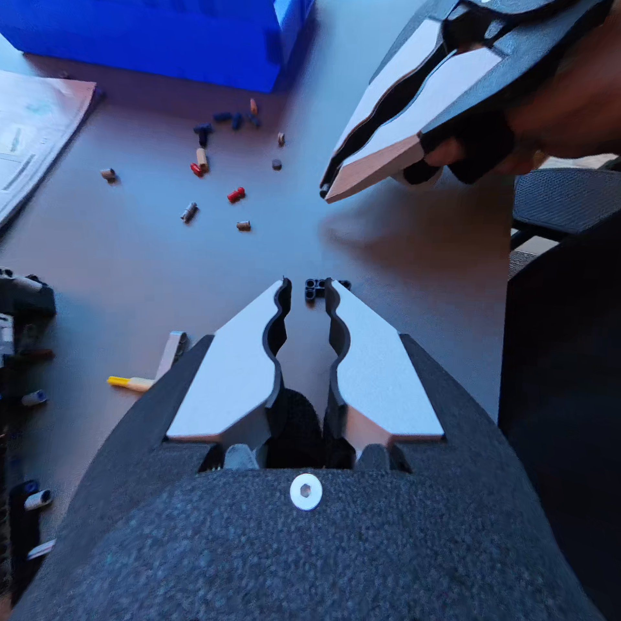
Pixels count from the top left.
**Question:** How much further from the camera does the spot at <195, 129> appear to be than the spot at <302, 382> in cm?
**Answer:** Approx. 6.0 cm.

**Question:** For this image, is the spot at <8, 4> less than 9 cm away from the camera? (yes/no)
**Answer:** No.

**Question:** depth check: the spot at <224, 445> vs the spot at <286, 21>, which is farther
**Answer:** The spot at <286, 21>.

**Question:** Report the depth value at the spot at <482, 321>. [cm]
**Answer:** Approx. 17.6 cm.

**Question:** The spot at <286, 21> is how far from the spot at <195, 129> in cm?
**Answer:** Approx. 10.7 cm.

